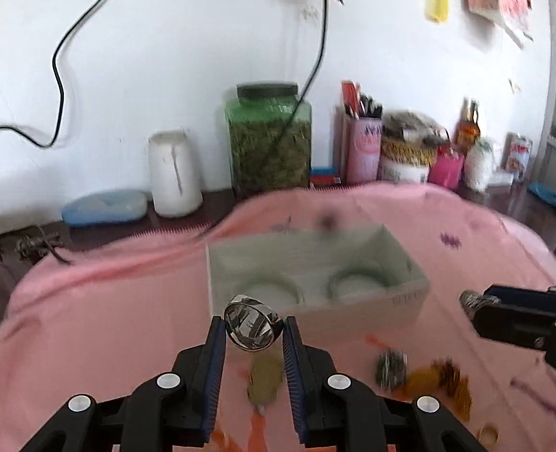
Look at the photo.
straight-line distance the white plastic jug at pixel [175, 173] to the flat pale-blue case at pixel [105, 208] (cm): 13.3
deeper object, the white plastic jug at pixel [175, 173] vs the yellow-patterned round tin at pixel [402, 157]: yellow-patterned round tin
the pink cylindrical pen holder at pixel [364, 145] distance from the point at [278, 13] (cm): 24.7
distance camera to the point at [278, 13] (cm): 36.0
